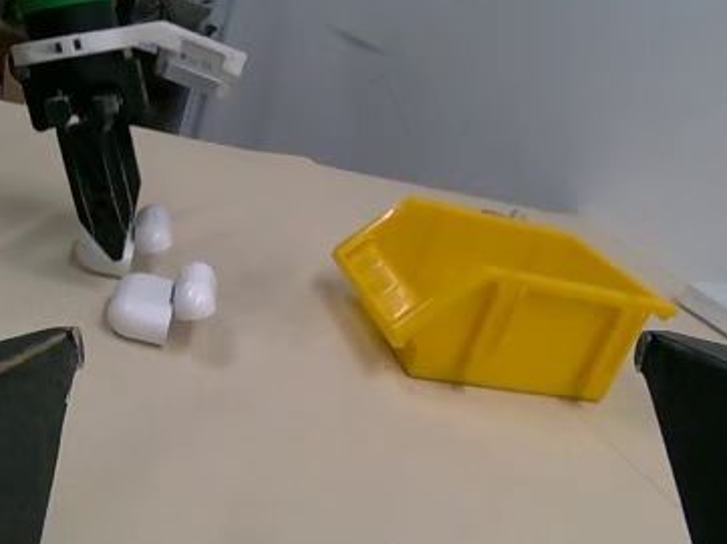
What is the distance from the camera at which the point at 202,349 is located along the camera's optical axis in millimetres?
420

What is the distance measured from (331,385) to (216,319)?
80 millimetres

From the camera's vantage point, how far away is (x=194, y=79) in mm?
421

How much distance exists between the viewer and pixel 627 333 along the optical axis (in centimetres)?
50.8

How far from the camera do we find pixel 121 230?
0.428 m

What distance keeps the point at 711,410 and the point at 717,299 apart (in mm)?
839

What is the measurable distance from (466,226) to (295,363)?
19.0 centimetres

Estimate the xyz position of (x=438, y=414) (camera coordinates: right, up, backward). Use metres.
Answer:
(0.041, -0.079, -0.441)

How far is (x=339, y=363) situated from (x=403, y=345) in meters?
0.040

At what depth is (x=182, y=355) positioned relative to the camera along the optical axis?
1.333 ft

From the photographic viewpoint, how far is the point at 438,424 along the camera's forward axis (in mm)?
432

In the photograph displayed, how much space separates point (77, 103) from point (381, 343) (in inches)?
9.06

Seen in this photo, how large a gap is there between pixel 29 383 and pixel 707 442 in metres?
0.073

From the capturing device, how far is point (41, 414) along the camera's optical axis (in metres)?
0.085

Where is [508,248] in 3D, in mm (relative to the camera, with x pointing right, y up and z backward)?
(106, 17, -597)

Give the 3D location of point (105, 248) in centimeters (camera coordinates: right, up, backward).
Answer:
(-14.4, 1.3, -43.3)

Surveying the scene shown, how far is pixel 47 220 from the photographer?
1.641 ft

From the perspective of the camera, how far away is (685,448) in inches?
3.61
